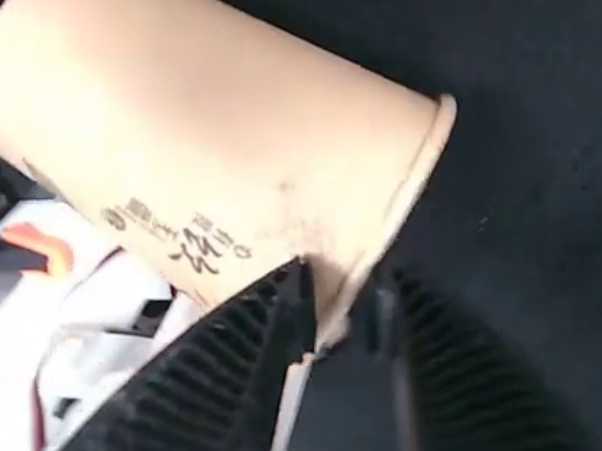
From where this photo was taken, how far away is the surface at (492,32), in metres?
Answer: The surface at (492,32) sits about 0.151 m away.
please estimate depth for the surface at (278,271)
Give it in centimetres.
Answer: It's about 13.2 cm away.
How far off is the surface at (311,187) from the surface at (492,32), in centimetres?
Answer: Around 5.8 cm.
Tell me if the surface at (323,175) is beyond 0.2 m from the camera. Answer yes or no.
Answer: no
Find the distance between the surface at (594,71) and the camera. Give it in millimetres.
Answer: The surface at (594,71) sits about 152 mm away.
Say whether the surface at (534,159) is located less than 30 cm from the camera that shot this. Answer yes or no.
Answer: yes
